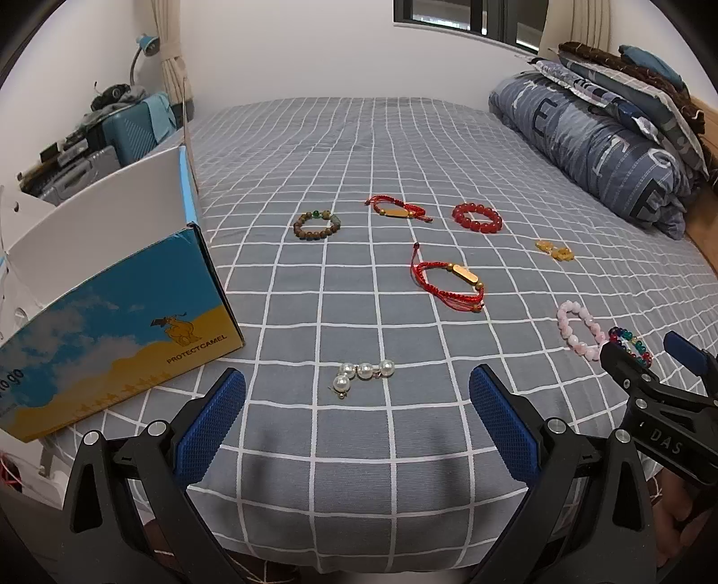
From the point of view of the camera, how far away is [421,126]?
79.6 centimetres

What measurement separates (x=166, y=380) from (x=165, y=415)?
3.2cm

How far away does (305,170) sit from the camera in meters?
0.493

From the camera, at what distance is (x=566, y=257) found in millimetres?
302

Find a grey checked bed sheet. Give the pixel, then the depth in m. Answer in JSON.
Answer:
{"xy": [359, 450], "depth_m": 0.153}

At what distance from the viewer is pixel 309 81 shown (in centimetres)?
93.0

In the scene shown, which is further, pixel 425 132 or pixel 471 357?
pixel 425 132

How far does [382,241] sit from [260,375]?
0.194 m

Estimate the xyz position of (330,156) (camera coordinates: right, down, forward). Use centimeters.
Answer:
(-6.0, -31.1, 56.3)

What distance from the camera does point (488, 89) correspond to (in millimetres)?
898

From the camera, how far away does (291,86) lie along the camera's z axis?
941mm

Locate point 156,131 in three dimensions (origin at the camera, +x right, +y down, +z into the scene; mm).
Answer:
(-857, -700, 786)

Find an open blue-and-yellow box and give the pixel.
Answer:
[111, 315]

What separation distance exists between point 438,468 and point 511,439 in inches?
3.66

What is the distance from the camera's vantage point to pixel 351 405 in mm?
176

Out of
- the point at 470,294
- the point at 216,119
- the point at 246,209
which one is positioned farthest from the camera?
the point at 216,119

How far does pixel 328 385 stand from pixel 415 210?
27.6 cm

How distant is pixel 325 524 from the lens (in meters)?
0.122

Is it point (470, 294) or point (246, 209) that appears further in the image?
point (246, 209)
